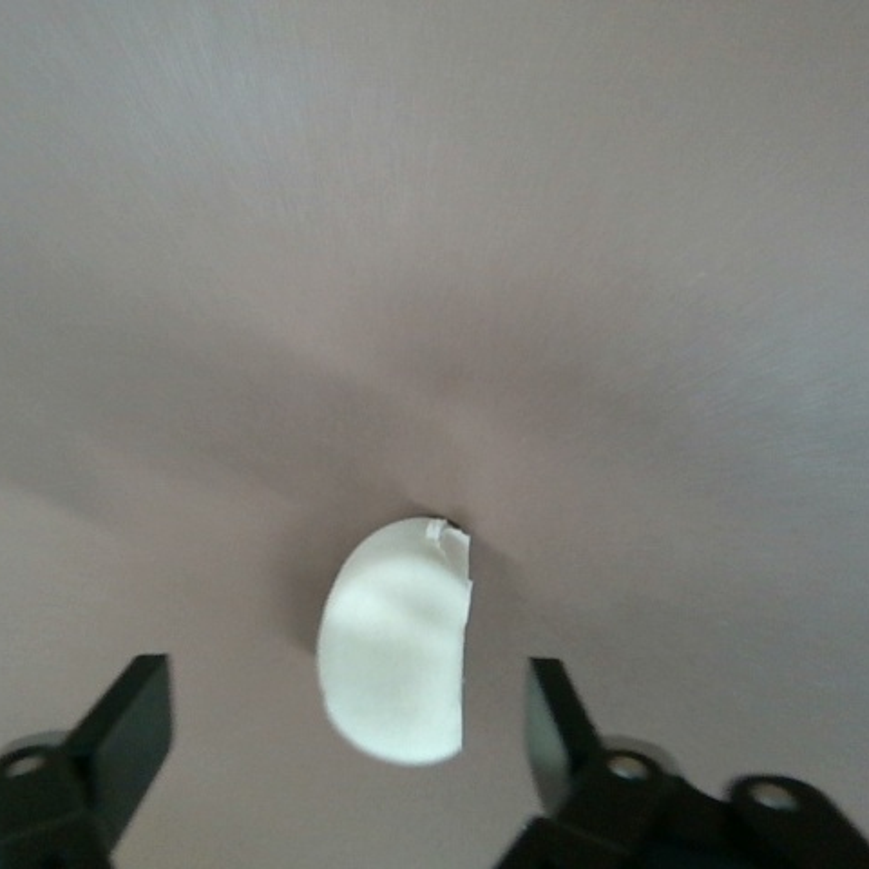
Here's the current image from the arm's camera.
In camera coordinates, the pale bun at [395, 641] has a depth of 7.5 inches.
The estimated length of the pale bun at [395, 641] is 2.7 inches.
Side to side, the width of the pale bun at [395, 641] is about 1.6 inches.
